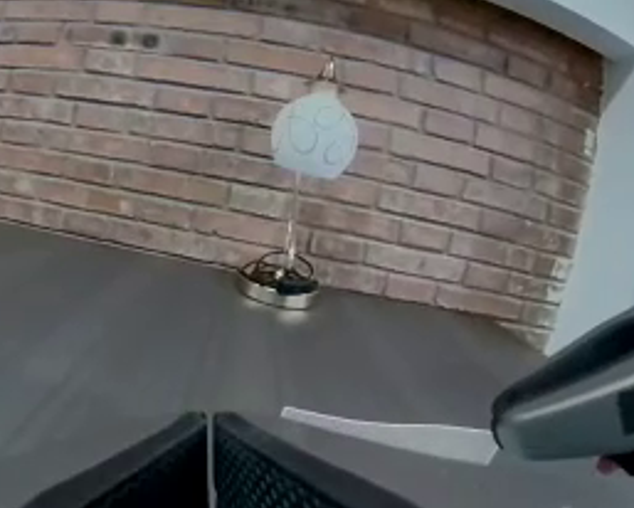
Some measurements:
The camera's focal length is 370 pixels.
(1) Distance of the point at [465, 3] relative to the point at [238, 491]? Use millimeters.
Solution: Approximately 963 millimeters.
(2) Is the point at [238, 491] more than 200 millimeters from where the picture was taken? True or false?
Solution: false
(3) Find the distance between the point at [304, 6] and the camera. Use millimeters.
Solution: That's 685 millimeters.
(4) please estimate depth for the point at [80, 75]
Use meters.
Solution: That's 0.625 meters.
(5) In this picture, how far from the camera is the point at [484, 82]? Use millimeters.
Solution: About 783 millimeters from the camera.
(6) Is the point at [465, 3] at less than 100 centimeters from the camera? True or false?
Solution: true
